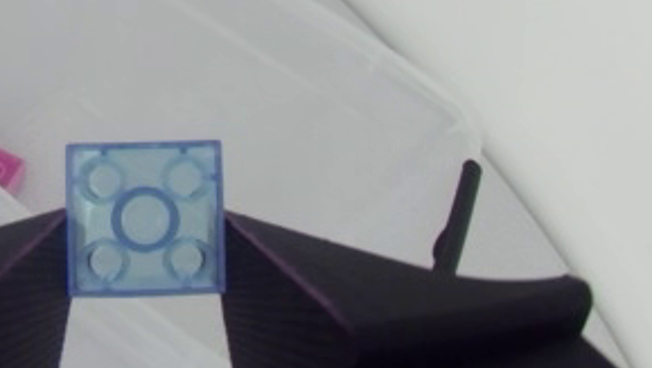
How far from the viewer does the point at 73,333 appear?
28.6cm

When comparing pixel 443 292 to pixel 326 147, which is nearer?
pixel 443 292

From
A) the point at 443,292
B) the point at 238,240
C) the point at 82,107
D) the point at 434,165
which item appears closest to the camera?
the point at 443,292

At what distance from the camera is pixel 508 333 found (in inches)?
1.90

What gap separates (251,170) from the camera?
337mm

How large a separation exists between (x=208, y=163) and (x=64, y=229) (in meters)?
0.031

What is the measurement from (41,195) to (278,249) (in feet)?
0.998

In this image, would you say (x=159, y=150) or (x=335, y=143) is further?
(x=335, y=143)

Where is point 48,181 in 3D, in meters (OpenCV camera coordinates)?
(-0.192, 0.003, 0.323)

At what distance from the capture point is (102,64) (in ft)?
1.052

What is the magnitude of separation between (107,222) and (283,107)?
21.1cm

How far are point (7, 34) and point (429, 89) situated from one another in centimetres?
25.4

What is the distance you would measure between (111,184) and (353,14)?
526 millimetres

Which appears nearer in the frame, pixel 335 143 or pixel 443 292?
pixel 443 292

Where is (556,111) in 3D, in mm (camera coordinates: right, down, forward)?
(238, -59, 482)

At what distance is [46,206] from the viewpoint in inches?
12.37

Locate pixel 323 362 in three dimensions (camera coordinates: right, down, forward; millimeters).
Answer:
(1, 20, 55)

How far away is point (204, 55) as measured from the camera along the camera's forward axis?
0.944 feet

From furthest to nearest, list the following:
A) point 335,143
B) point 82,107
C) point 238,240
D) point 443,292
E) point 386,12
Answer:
point 386,12
point 82,107
point 335,143
point 238,240
point 443,292

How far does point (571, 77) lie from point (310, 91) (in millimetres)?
309

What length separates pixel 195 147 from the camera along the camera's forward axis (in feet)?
0.322

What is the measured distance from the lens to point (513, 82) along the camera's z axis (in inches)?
19.77

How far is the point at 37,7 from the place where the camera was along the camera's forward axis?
26.7 centimetres
